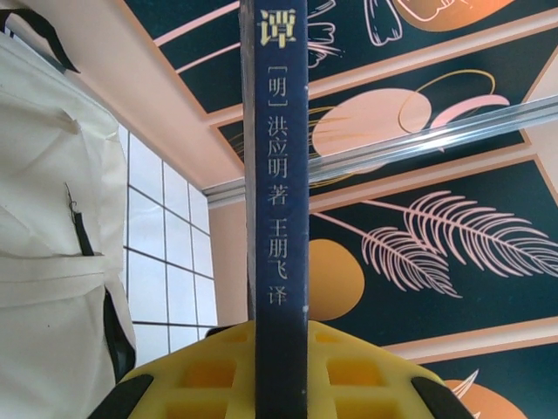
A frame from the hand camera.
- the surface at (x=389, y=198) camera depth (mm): 777
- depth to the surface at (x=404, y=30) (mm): 506
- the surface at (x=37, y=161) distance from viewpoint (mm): 296
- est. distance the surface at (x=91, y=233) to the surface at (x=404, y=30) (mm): 503
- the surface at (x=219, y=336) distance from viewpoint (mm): 80
